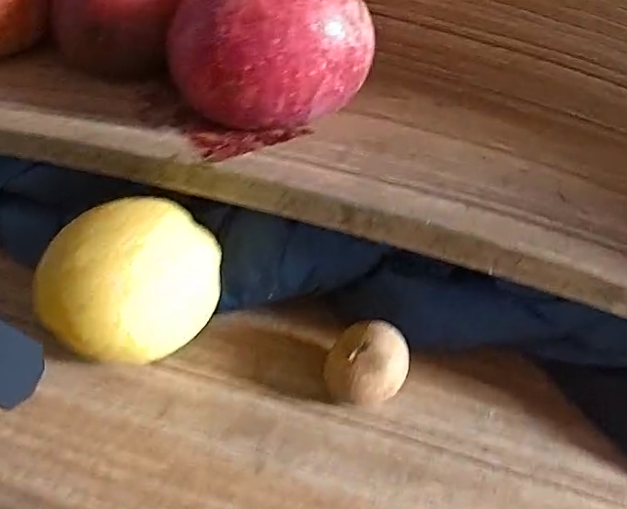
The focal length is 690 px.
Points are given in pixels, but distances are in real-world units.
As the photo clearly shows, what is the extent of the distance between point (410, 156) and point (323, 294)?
2.24 inches

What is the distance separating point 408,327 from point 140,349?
0.300 ft

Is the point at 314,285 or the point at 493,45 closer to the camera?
the point at 314,285

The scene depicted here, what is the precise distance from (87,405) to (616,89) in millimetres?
230

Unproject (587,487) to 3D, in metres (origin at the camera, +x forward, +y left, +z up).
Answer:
(0.206, -0.091, -0.074)

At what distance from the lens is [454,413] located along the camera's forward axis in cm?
22.7

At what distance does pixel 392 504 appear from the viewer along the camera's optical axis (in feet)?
0.644

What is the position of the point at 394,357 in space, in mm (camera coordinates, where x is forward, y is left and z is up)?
(216, -26, -32)

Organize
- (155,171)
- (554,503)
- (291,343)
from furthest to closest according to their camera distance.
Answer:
(291,343) → (155,171) → (554,503)

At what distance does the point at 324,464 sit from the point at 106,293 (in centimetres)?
8.6

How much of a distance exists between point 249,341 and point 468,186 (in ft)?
0.308

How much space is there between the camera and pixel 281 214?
216 mm

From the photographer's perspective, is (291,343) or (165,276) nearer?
(165,276)

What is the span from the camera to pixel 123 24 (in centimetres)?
23.2

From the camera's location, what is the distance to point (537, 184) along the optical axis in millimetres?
222

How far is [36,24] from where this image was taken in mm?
264

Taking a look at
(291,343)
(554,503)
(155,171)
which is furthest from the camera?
(291,343)

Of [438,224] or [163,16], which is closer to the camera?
[438,224]

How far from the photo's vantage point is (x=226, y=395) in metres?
0.225

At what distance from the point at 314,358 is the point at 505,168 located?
9.3 cm

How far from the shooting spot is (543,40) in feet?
0.830

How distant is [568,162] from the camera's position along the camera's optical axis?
9.30 inches

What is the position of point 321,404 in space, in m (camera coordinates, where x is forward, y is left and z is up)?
(0.225, -0.003, -0.050)
